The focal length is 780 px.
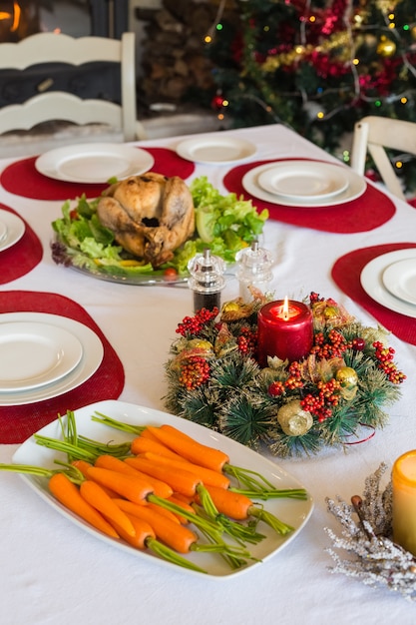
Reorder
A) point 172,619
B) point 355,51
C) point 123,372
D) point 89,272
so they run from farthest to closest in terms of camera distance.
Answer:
point 355,51 → point 89,272 → point 123,372 → point 172,619

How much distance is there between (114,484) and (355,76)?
242cm

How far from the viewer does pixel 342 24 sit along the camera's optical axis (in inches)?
113

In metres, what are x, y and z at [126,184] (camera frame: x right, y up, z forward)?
(-0.14, 0.22, 1.32)

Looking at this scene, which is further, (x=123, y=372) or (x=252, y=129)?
(x=252, y=129)

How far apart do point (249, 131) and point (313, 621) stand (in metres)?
1.54

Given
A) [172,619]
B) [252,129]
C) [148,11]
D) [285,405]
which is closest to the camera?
[172,619]

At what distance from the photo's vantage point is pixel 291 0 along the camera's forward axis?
2895 millimetres

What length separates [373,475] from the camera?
2.60 feet

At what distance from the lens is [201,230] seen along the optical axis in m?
1.37

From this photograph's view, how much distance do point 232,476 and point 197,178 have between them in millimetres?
848

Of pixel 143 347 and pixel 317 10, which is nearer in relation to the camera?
pixel 143 347

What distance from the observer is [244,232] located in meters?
1.37

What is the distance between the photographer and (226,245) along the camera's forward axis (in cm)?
135

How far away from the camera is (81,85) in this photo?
10.8 feet

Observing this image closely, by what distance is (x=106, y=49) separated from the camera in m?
2.19

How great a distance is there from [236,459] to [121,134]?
2798 millimetres

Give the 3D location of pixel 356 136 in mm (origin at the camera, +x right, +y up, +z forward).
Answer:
(366, 433, 1925)

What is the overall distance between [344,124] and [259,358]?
2321mm

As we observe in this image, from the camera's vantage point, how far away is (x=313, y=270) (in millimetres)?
1340

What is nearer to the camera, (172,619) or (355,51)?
(172,619)

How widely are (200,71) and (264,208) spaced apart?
2.36 metres

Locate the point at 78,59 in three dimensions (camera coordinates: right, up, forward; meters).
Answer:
(-0.36, 0.70, 2.18)
